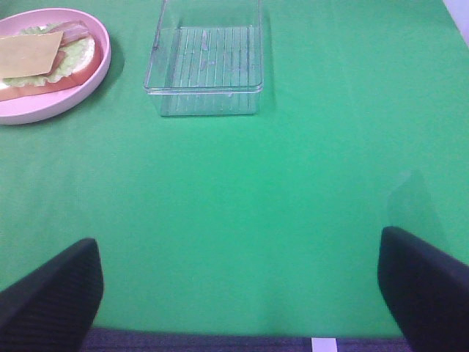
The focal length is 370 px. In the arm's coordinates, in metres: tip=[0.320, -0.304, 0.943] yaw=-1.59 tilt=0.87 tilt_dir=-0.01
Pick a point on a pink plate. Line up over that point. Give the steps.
Pink plate: at (34, 108)
Going straight down, the gripper lands at: (228, 324)
Offset right in the image ≈ -0.236 m
Offset up in the image ≈ 0.245 m
Image right, in the arm's axes = (cos(yaw), sin(yaw)) = (cos(-1.59), sin(-1.59)) = (-0.019, -1.000)
Image up, in the arm's axes = (-sin(yaw), cos(yaw)) = (1.000, -0.019)
Move = offset right × image right + offset up × image up = -0.236 × (-0.019, -1.000) + 0.245 × (1.000, -0.019) = (0.249, 0.231) m
Target = tip + move = (0.320, -0.304) + (0.249, 0.231) = (0.569, -0.073) m
Length of the move = √(0.249² + 0.231²) = 0.340 m
Lined up before moving (within 0.02 m)? 0.340 ≥ 0.02, so no
